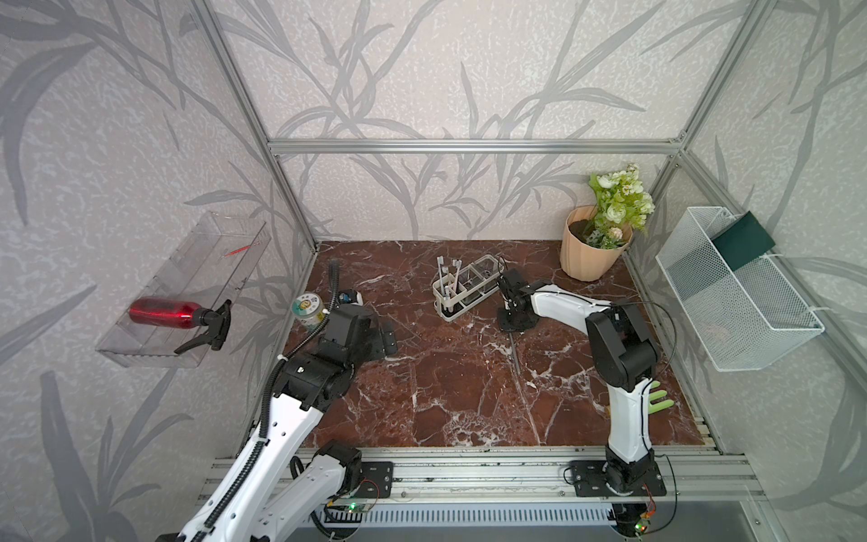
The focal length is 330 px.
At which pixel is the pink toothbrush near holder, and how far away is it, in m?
(457, 263), 0.924 m
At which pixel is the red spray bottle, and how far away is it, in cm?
(175, 313), 55.7 cm
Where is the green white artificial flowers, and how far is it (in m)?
(623, 204), 0.933 m
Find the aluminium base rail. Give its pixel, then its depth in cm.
(422, 476), 76.3 cm
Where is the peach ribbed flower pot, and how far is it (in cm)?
(583, 260), 102.9 cm
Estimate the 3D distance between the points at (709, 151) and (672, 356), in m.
0.59
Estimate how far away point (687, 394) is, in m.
0.90
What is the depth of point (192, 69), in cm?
71.6
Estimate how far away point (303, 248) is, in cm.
123.3
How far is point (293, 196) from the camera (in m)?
1.08
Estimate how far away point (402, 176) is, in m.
1.06
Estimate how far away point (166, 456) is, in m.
0.66
